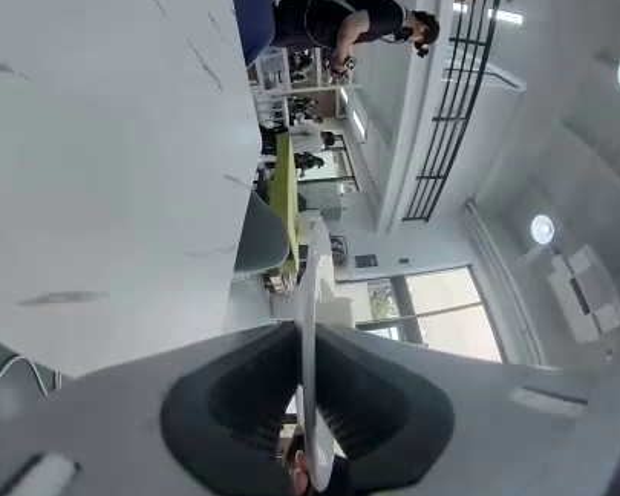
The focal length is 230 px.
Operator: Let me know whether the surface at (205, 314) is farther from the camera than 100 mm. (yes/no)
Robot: Yes.
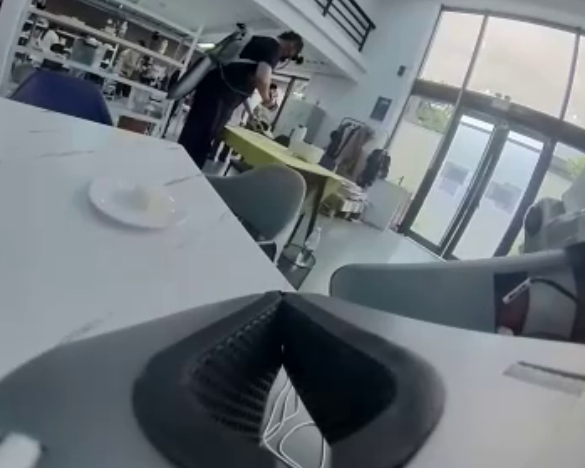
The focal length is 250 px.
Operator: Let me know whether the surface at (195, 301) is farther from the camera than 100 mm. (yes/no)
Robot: Yes.
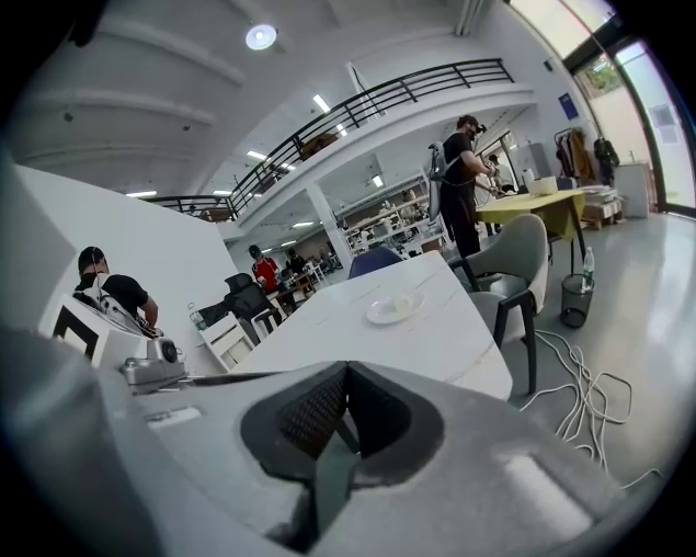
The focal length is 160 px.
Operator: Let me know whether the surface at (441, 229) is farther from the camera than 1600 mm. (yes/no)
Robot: Yes.
